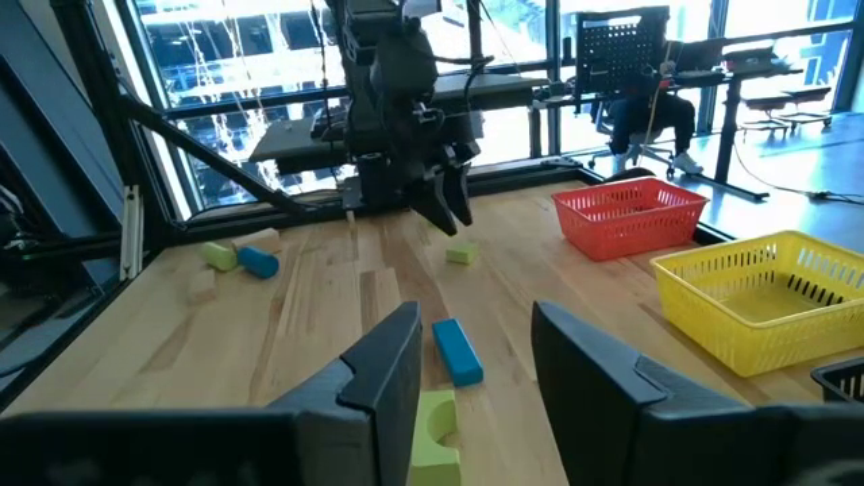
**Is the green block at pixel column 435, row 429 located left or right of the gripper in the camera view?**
Left

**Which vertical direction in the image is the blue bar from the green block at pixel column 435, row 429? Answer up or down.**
Up

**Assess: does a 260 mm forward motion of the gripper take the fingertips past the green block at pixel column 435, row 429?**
Yes

